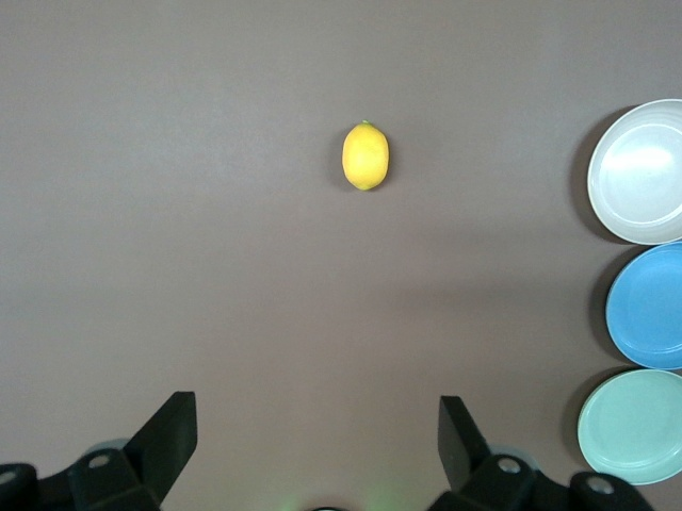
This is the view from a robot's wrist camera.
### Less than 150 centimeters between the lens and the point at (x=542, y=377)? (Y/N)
Y

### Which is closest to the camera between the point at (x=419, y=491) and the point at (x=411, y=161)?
The point at (x=411, y=161)

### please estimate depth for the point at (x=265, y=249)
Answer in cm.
Approx. 61.9 centimeters

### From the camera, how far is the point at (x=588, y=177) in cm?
Approx. 57.5 centimeters

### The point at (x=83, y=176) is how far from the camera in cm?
Approx. 60.4 centimeters

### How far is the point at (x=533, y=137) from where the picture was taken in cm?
Approx. 58.5 centimeters

